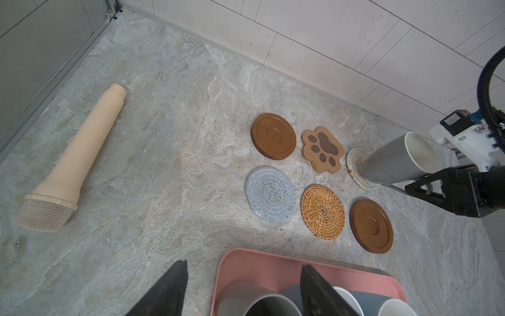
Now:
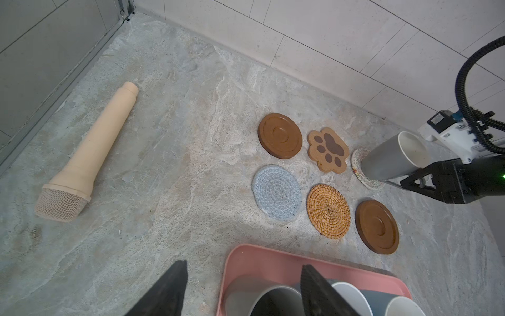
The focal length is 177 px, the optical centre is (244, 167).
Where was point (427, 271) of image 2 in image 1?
[421, 268]
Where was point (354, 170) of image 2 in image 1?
[349, 170]
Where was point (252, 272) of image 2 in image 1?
[245, 277]
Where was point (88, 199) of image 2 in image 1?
[74, 208]
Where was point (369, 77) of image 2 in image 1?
[364, 74]
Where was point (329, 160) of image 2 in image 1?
[323, 160]
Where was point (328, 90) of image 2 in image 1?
[322, 88]
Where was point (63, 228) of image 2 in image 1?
[49, 238]
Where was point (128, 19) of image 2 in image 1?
[115, 17]
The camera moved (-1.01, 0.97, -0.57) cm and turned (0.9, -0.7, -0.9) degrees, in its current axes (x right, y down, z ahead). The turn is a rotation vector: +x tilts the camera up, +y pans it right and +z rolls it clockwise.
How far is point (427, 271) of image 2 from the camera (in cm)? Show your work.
Match in image 1: (421, 268)
Lens distortion: small, but non-square pixels can throw off triangulation
Depth ≈ 40.3 cm
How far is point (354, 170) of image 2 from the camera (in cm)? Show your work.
Match in image 1: (349, 170)
Lens distortion: small
Corrected for the turn = (349, 170) rotated by (-0.9, 0.7, 0.9) degrees = (352, 174)
Parallax in y = 174 − 170 = 4 px, too small to triangulate
Depth ≈ 44.4 cm
